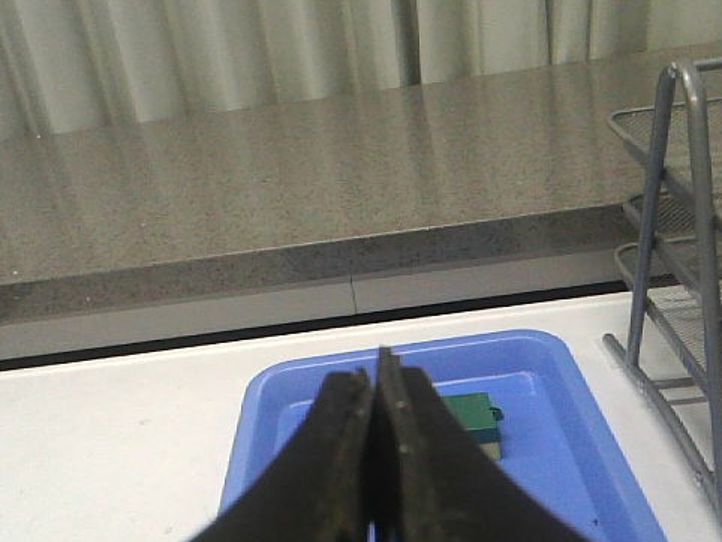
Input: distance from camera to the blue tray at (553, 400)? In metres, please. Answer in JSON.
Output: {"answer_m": 0.569}
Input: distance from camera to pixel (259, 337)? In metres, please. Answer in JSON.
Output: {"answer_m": 0.755}
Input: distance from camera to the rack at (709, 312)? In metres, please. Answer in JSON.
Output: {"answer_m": 0.408}
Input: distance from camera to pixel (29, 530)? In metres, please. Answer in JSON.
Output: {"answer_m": 0.544}
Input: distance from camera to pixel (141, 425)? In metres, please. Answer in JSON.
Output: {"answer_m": 0.637}
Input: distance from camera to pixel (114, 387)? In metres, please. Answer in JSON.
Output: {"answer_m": 0.700}
